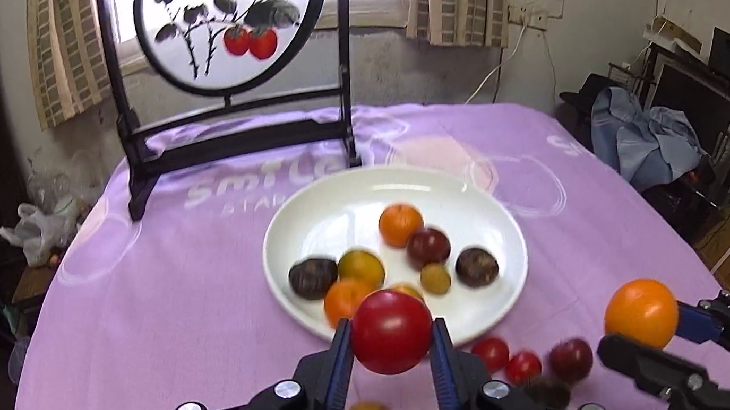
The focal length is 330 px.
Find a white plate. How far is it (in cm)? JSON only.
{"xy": [331, 216], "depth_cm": 36.6}
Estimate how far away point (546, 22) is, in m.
0.95
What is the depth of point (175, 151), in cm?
40.9
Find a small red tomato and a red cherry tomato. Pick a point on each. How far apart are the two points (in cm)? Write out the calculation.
Small red tomato: at (494, 350), depth ~ 23.4 cm
Red cherry tomato: at (393, 324), depth ~ 10.8 cm
Offset across the image ~ 9.5 cm
Depth offset = 23.4 - 10.8 = 12.6 cm
Total distance = sqrt(offset across the image**2 + depth offset**2) = sqrt(9.5**2 + 12.6**2) = 15.8 cm
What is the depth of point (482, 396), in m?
0.08
